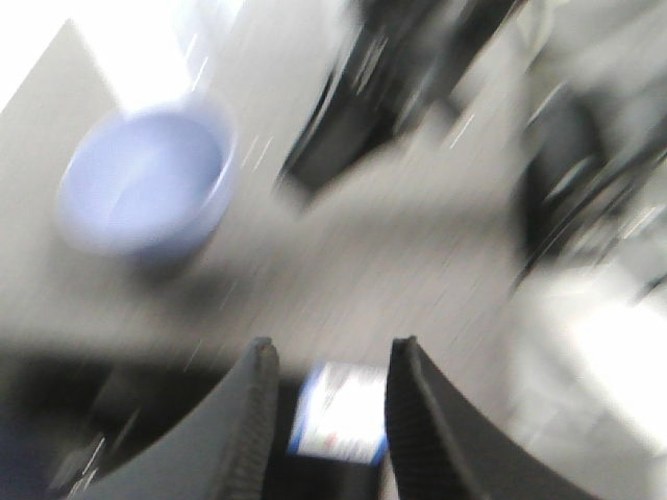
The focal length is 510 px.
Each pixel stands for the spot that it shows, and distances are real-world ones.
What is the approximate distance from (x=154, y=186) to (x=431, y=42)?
35.6 centimetres

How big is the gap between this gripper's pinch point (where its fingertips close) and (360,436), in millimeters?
281

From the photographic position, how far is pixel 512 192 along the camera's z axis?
481 mm

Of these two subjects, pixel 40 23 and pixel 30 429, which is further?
pixel 40 23

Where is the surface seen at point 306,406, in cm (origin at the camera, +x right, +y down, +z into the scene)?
(-2.0, 13.4, 38.8)

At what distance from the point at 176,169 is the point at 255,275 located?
152 millimetres

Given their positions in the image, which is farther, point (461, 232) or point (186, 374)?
point (461, 232)

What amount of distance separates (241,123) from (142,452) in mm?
538

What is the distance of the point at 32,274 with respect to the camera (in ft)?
1.61

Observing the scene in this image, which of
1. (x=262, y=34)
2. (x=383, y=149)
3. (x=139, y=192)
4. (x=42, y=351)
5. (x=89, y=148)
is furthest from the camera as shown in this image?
(x=262, y=34)

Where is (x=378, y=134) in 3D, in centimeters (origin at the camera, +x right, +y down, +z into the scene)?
(2.4, -5.1, 27.9)

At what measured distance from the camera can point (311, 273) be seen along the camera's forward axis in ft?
1.50

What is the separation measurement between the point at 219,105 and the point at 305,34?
15.2 centimetres

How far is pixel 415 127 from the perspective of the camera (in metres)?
0.28

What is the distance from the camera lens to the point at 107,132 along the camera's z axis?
498 mm

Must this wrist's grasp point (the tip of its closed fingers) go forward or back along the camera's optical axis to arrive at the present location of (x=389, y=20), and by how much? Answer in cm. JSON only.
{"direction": "forward", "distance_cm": 13.7}

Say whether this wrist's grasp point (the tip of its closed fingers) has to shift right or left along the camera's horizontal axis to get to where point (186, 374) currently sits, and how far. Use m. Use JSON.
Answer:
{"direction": "left", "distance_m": 0.118}

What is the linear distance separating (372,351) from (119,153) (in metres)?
0.31

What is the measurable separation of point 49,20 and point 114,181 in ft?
1.11

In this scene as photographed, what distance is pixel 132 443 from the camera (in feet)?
1.26

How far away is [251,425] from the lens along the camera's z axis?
0.09 m

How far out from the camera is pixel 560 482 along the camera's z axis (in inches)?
2.57

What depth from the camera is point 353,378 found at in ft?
1.30

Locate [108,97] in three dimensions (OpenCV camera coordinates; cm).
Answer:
(-27.4, -16.0, 63.1)

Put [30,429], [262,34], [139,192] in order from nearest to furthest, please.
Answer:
[30,429] → [139,192] → [262,34]

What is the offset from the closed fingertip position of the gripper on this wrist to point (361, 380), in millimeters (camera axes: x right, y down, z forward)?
(21, 83, 279)

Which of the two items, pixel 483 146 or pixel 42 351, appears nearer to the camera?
pixel 42 351
